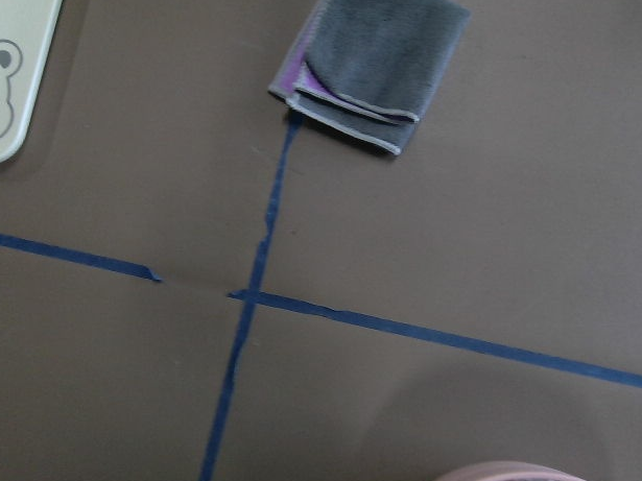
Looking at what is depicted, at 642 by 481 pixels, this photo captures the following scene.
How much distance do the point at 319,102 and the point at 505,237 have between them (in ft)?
0.617

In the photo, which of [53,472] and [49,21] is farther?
[49,21]

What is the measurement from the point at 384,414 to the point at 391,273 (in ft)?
0.367

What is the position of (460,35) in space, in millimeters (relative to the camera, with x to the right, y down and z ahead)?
(119, -174, 407)

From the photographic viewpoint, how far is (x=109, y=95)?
407 mm

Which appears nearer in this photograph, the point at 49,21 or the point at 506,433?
the point at 506,433

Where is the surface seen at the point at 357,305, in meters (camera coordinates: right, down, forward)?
(0.030, 0.052, 0.391)

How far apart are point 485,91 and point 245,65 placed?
8.01 inches

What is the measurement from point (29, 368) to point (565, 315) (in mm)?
434

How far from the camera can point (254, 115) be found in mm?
404

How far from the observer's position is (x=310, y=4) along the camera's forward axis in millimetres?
410

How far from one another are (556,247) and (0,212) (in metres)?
0.459

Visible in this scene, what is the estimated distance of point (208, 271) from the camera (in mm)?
395

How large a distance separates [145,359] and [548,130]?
38.0 centimetres

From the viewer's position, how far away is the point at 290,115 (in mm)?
404

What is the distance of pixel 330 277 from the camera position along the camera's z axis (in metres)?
0.393

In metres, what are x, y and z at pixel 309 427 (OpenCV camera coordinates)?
(-0.009, 0.148, 0.384)

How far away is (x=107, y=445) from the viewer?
386 millimetres

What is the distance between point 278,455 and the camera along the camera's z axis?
0.383 metres

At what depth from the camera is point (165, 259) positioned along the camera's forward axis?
397 millimetres
